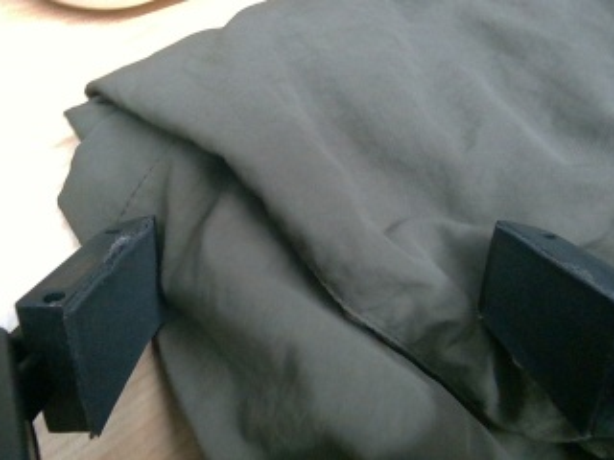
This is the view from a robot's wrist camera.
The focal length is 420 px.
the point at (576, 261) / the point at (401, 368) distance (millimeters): 38
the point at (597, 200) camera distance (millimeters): 112
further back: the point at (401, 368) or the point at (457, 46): point at (457, 46)
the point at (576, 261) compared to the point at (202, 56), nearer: point at (576, 261)
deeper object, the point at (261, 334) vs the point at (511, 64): point at (511, 64)
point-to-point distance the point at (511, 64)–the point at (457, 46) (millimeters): 18
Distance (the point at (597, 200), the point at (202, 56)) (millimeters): 107
